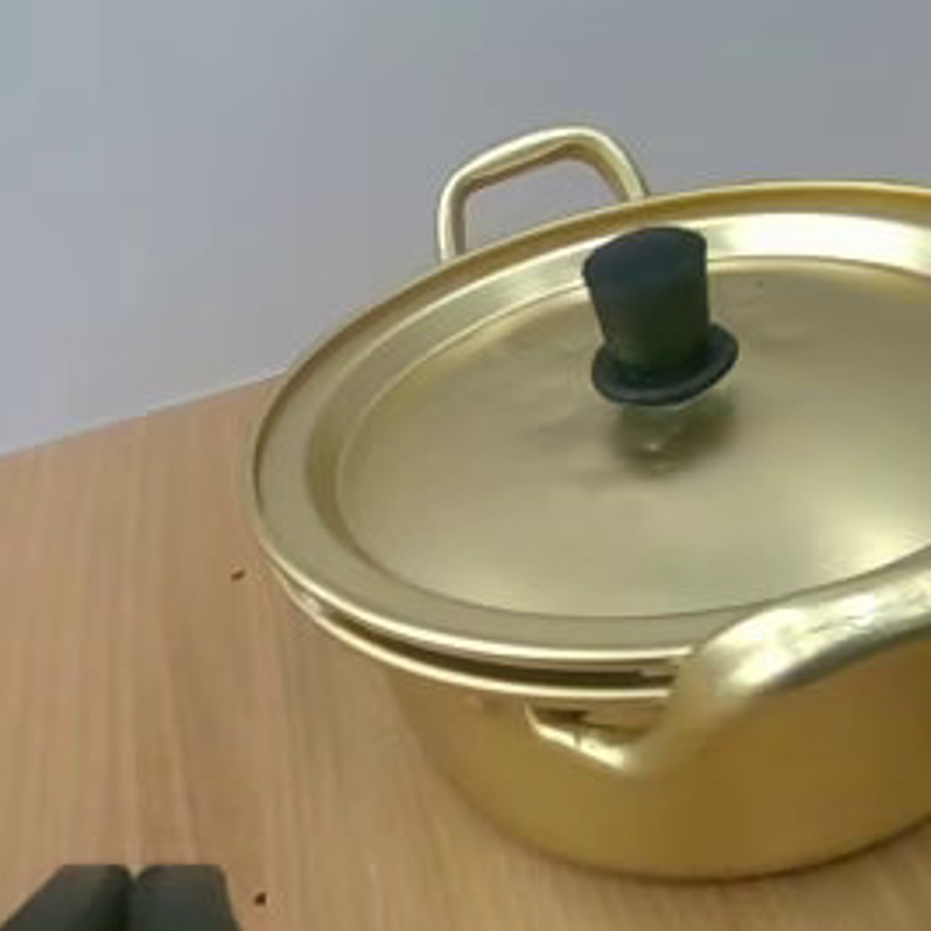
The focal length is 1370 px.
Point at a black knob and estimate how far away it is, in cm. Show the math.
Pixel: (652, 316)
Endpoints: (648, 227), (670, 404)
Size in pixels = sqrt((670 - 648)**2 + (404 - 227)**2) = 178 px
Physical size ~ 3.3 cm
Depth = focal length * physical size / size in pixels = 1370 * 3.3 / 178 = 25.4 cm
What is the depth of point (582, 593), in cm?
22.5
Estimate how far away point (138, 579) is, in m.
0.399
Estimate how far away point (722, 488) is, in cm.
23.2
